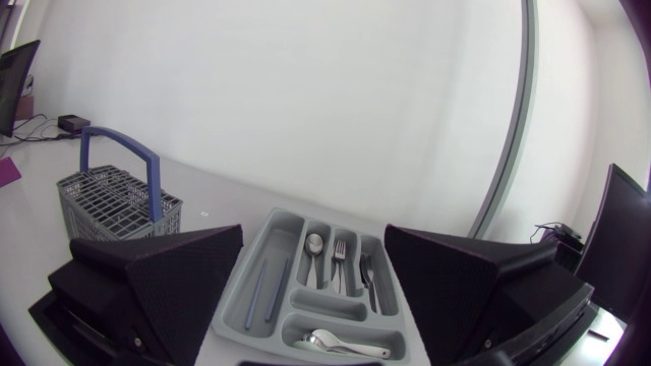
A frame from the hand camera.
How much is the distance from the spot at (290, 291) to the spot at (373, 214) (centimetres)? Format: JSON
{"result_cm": 56.1}

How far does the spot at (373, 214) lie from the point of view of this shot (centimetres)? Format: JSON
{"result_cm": 82.0}

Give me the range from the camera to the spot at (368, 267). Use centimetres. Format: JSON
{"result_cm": 50.4}

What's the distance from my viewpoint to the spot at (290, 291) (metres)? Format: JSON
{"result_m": 0.319}

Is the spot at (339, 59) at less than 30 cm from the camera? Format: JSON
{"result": false}

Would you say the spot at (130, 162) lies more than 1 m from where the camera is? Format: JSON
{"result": false}

